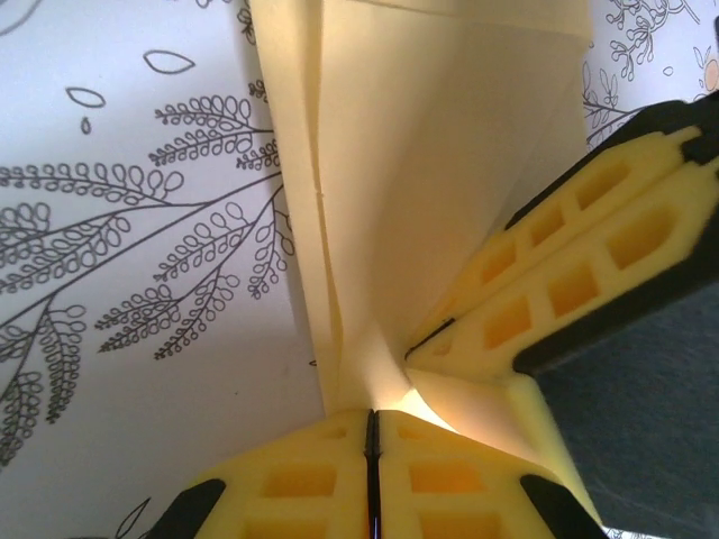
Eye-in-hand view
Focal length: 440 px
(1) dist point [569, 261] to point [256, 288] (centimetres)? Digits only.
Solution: 5.3
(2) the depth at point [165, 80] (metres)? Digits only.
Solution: 0.067
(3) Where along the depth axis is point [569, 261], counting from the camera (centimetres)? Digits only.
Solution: 6.9
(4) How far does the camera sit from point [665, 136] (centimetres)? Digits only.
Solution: 7.1
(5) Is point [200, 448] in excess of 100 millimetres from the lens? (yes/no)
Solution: no
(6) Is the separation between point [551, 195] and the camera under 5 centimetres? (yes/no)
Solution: no
